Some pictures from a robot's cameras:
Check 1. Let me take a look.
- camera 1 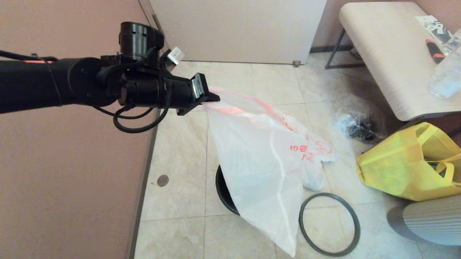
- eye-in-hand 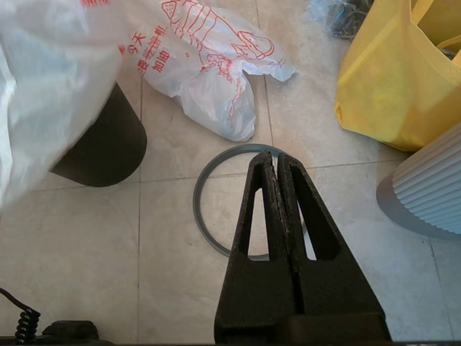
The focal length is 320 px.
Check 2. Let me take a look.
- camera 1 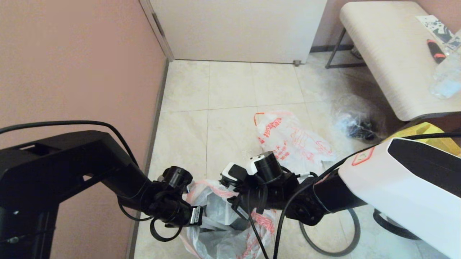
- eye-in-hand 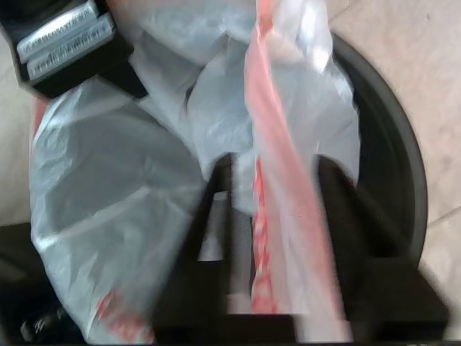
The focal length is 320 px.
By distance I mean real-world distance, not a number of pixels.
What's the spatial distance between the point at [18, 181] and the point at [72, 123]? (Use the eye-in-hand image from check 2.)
~37.3 cm
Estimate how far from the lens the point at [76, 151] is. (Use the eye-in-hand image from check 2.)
~26.1 cm
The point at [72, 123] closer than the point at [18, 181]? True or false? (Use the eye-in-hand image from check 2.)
True
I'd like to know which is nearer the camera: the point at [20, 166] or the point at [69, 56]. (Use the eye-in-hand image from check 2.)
The point at [69, 56]
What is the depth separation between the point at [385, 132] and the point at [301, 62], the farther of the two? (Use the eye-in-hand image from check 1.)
~15.6 cm
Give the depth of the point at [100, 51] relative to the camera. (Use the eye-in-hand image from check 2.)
~16.9 cm
